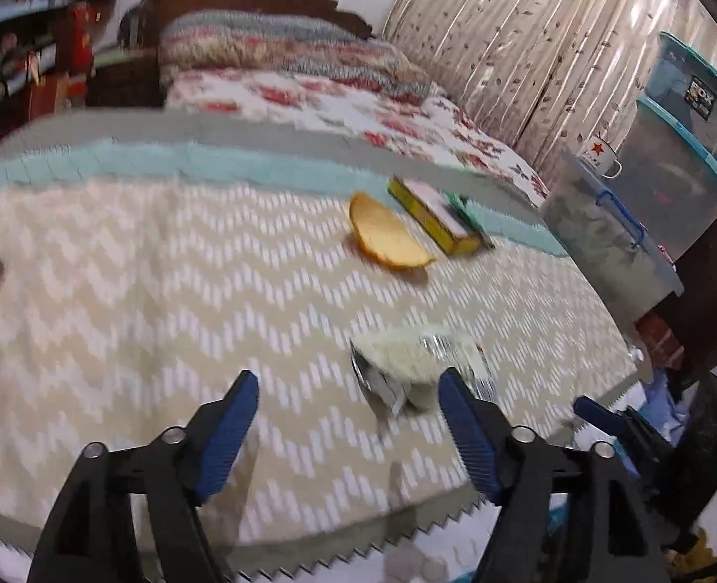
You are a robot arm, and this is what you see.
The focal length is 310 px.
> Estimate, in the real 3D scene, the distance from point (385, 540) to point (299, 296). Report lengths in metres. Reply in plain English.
Estimated: 0.160 m.
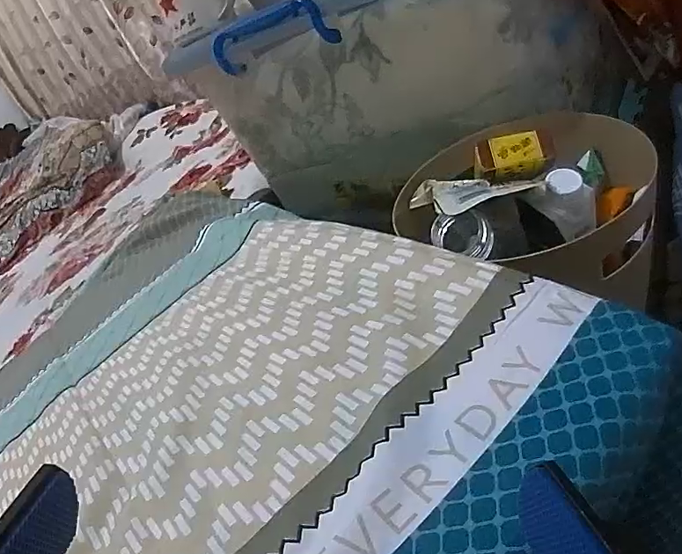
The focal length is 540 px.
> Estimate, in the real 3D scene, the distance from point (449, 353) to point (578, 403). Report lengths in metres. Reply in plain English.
Estimated: 0.076 m.
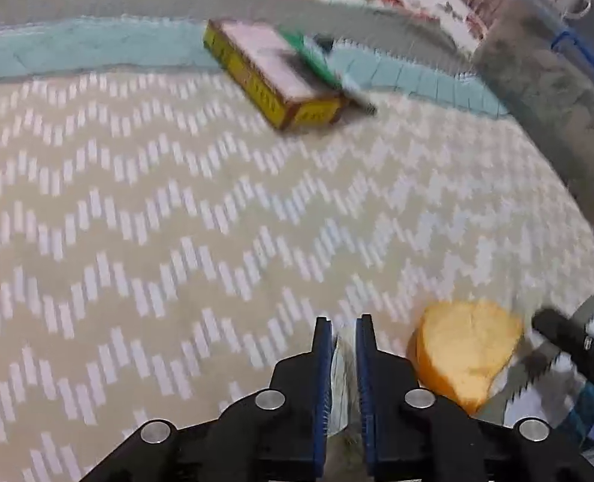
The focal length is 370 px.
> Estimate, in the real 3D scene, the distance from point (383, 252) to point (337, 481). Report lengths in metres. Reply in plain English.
Estimated: 0.130 m.
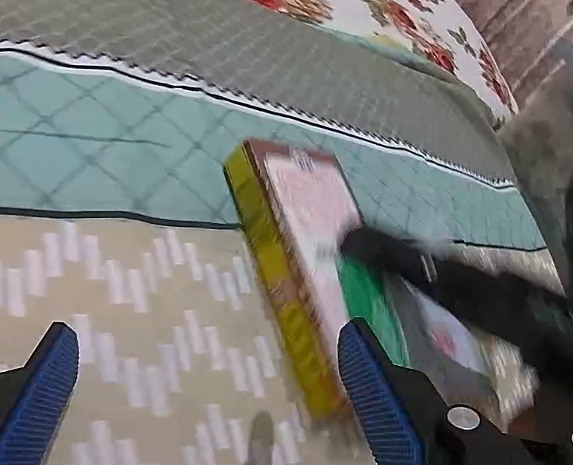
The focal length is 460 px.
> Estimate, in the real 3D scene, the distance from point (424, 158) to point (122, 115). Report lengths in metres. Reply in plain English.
Estimated: 0.276 m.
